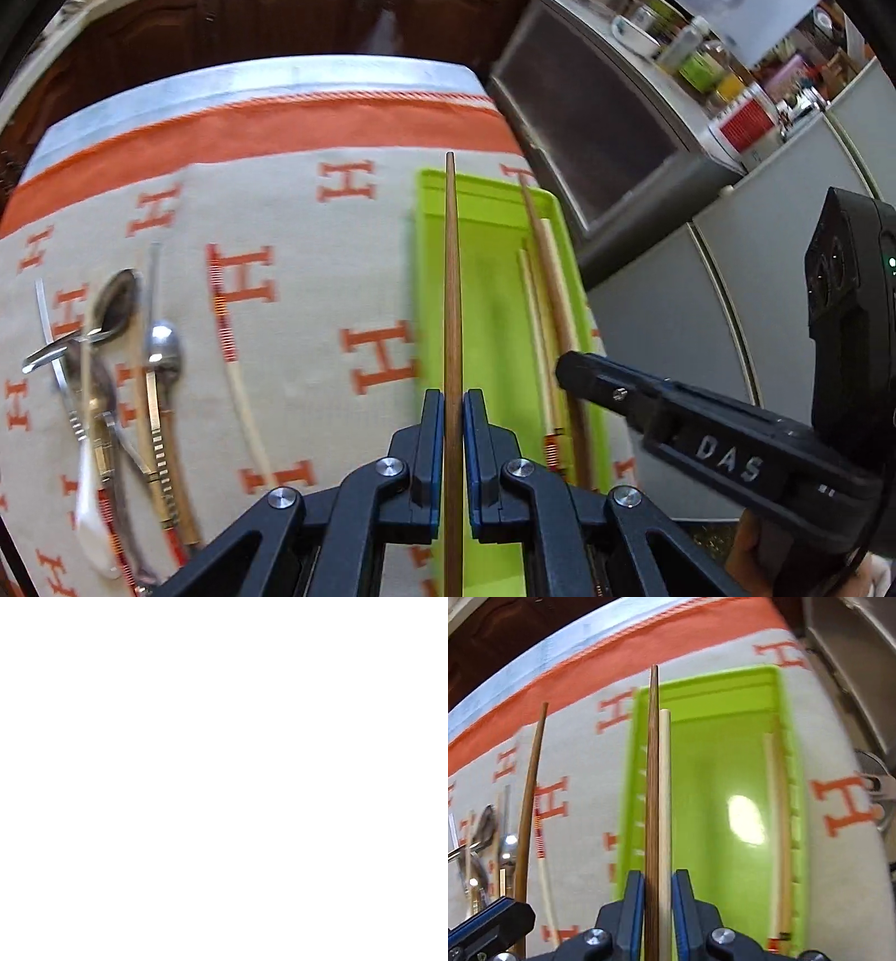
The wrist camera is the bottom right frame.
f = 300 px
Of the pale chopstick located at <776, 817> and point <665, 716>, the camera is farther from the pale chopstick located at <776, 817>.
Comparing point <720, 653> with the brown chopstick located at <653, 777>, the nearer to the camera is the brown chopstick located at <653, 777>.
By my estimate, point <449, 799> is 15.2 in from the camera.
The direct distance between the brown chopstick located at <653, 777> and the pale chopstick located at <776, 817> works out to 4.0 in.
Point <803, 830> is at a depth of 6.1 in.
As the crow flies, point <866, 841> to point <449, 799> is 21.4 in.
In this image, the depth of point <866, 841> is roughly 6.8 in.
The camera sees point <783, 903> at a depth of 6.8 in.
